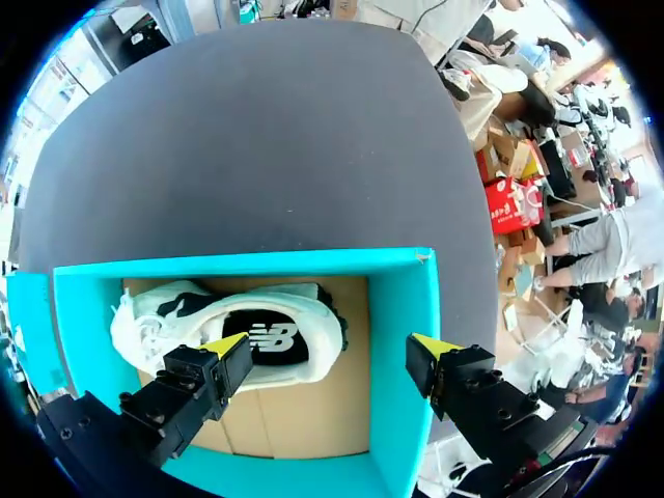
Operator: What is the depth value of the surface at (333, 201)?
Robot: Maybe 269 mm.
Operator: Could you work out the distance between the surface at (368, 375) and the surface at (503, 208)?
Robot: That's roughly 1231 mm.
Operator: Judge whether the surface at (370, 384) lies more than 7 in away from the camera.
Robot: Yes.
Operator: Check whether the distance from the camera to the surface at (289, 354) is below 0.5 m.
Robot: Yes.
